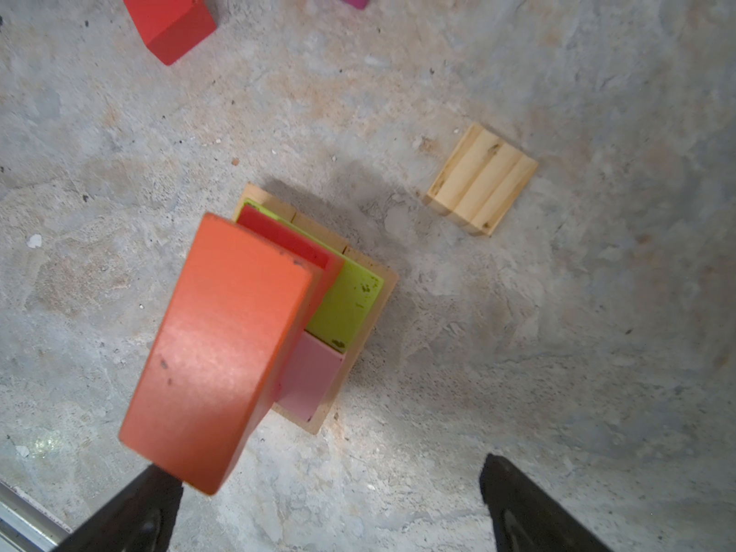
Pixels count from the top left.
[request] For the log: distance between the small tan block at (481, 186) and the orange brick at (219, 344)? Round it. Don't use digits.
[reply] eleven centimetres
[request] distance camera the small tan block at (481, 186)
Round it. Don't use digits.
[reply] thirteen centimetres
[request] How far off is the lime-green brick at (345, 305) from the pink brick at (309, 377)? Round it. Don't use digits.
[reply] three centimetres
[request] Would you say the orange brick at (219, 344) or the lime-green brick at (345, 305) is farther from the camera?
[reply] the lime-green brick
[request] What's the depth of point (412, 353) in this frame? Round it. Don't use digits.
[reply] fourteen centimetres
